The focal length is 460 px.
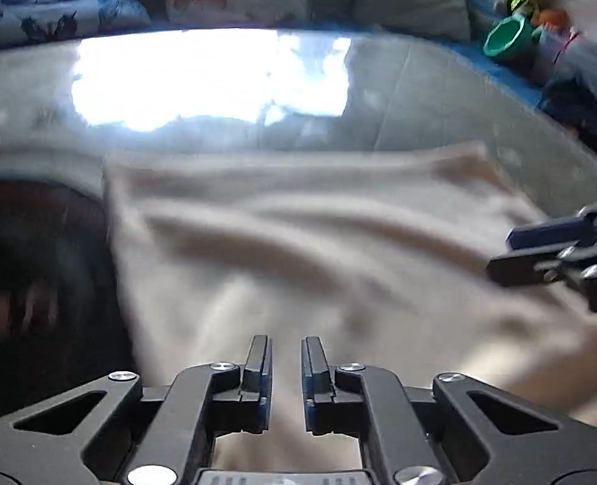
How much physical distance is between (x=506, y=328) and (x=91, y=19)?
4.870 feet

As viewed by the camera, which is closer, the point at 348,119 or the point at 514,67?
the point at 348,119

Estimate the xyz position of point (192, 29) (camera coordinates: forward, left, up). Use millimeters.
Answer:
(1511, 385, 776)

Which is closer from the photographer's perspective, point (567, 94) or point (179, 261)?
point (179, 261)

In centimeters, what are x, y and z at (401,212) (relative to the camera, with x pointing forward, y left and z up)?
(27.4, -6.3, 1.8)

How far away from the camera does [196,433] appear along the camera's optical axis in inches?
2.87

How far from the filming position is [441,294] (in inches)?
9.11

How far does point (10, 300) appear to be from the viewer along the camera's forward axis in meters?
0.18

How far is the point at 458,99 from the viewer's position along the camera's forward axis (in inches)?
18.42

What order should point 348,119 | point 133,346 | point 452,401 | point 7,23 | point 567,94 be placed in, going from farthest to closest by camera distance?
1. point 567,94
2. point 7,23
3. point 348,119
4. point 133,346
5. point 452,401

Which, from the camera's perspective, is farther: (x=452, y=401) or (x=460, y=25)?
(x=460, y=25)

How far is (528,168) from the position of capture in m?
0.38

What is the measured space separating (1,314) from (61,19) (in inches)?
54.53

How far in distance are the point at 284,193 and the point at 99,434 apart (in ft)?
0.71

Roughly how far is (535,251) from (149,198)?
211 millimetres

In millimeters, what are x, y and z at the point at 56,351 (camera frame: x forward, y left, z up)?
(174, 104, -47)

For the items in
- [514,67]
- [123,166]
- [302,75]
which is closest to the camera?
[123,166]

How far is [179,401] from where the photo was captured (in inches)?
3.34

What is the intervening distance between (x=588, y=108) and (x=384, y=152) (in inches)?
58.35

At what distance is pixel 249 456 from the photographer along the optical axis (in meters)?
0.15

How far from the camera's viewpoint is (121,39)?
1.405 feet

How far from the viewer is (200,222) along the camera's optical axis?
0.788 feet

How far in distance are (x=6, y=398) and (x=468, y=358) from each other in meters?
0.21
